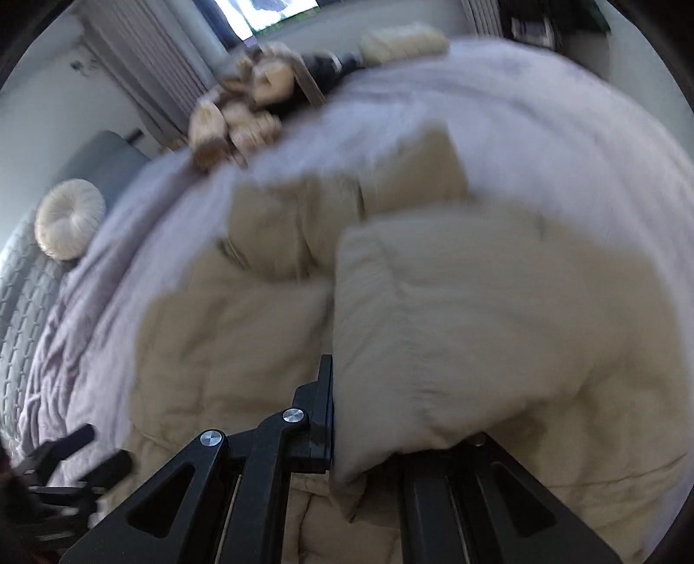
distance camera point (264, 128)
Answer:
~0.475 m.
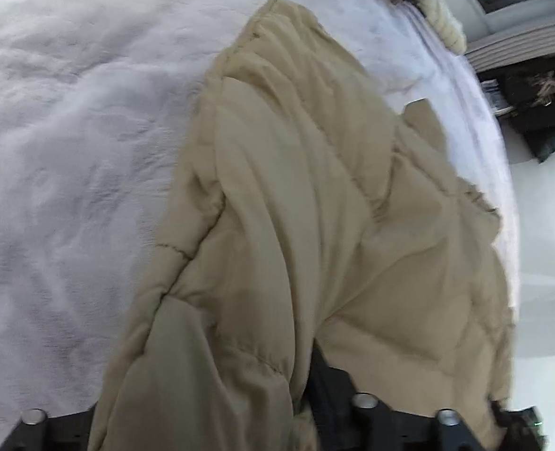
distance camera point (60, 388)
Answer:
~0.085 m.
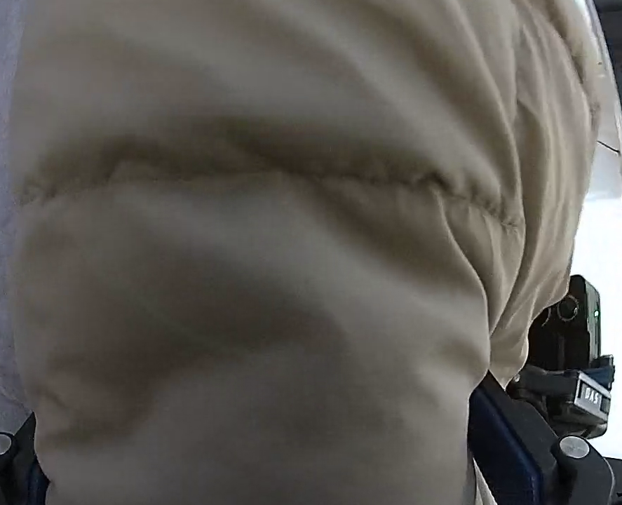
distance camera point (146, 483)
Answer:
~0.060 m.
